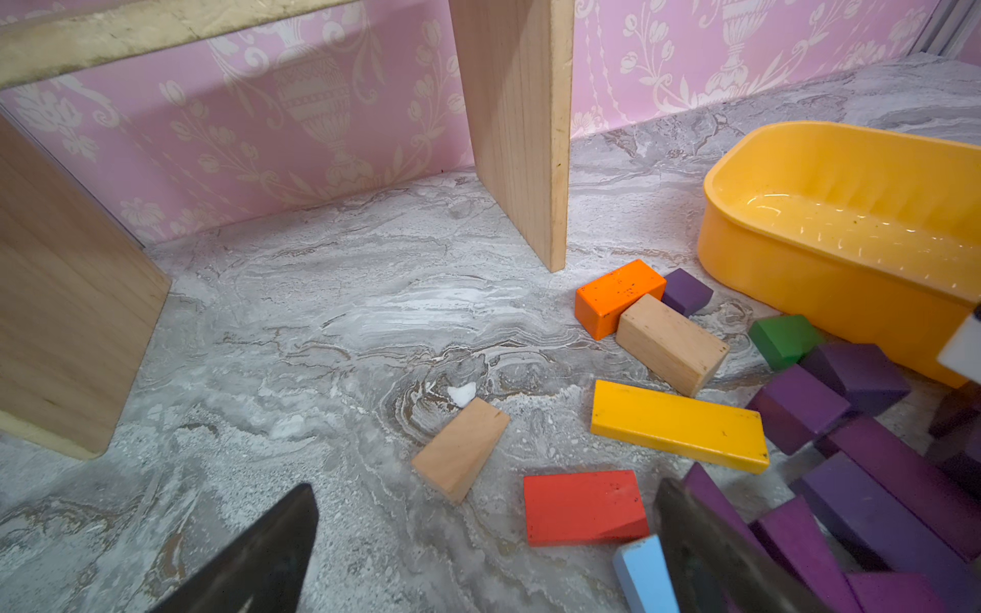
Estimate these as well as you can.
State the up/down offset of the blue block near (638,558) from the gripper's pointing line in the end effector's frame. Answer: Down 7.4 cm
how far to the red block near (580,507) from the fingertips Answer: 10.8 cm
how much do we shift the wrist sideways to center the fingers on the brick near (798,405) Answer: Right 16.6 cm
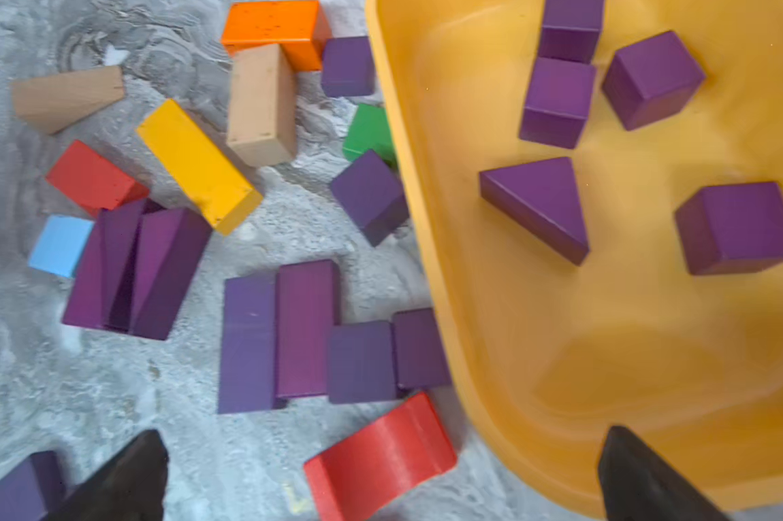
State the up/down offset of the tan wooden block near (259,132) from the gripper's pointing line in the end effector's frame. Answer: Up 0.5 cm
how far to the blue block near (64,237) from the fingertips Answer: 23.0 cm
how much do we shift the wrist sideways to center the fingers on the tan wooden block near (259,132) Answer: Left 6.5 cm
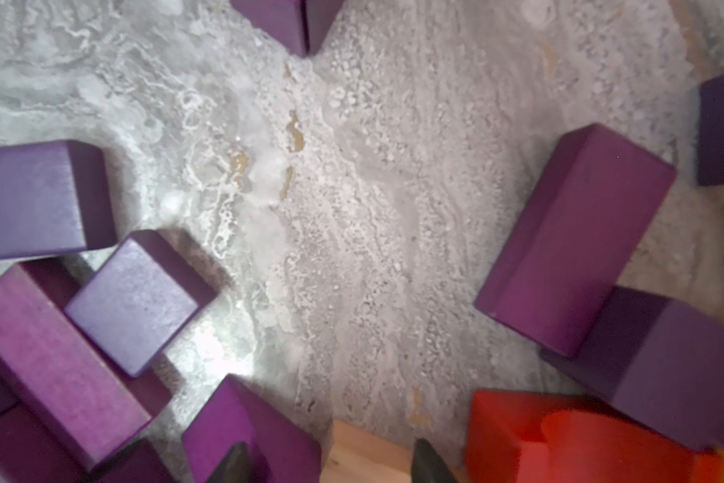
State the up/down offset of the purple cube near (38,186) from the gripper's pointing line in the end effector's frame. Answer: Up 6.4 cm
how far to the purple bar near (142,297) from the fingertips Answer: 6.9 cm
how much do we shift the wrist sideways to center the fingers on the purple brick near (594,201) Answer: Right 7.6 cm
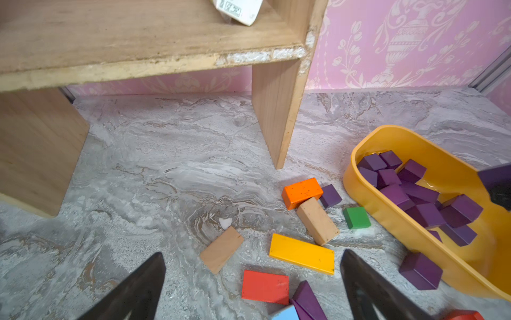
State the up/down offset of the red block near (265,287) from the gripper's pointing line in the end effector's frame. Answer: Down 15.6 cm
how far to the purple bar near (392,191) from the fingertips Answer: 29.7 cm
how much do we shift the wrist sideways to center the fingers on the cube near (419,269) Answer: Right 21.9 cm
